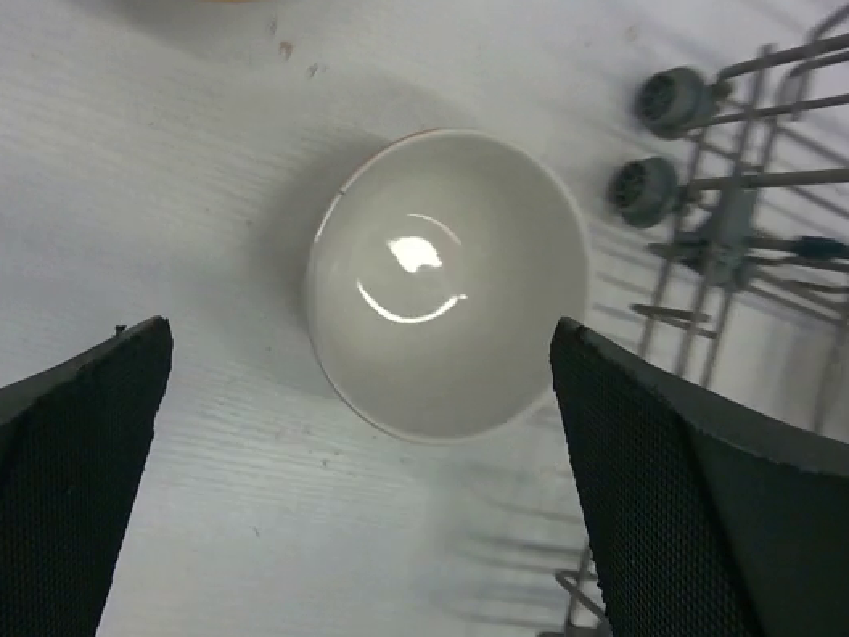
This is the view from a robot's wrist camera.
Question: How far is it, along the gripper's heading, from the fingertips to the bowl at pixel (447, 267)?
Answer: 4.4 in.

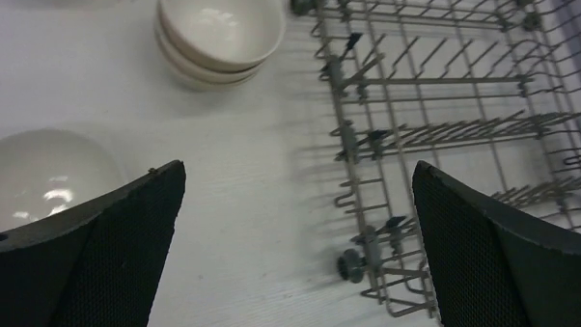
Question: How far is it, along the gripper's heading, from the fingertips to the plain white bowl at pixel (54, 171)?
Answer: 4.3 in.

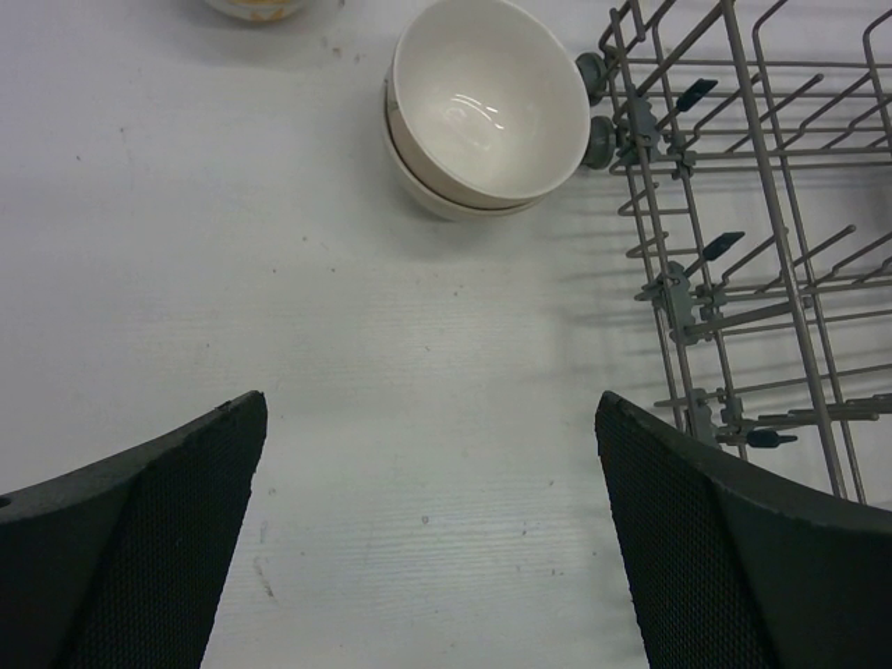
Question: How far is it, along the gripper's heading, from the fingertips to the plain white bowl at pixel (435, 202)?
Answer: 7.3 in.

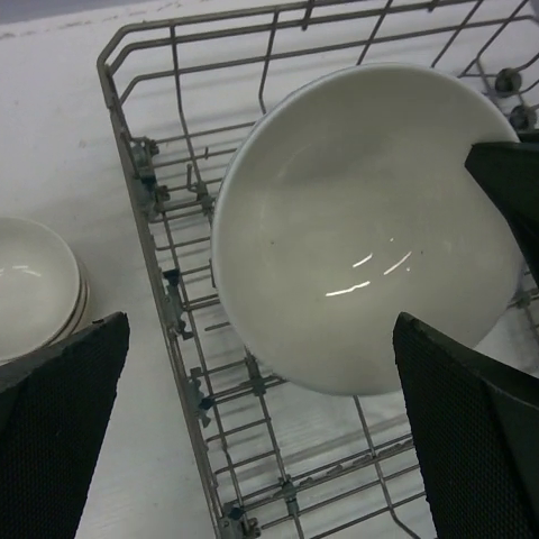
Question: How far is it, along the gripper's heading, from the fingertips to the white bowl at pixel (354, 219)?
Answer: 2.5 in.

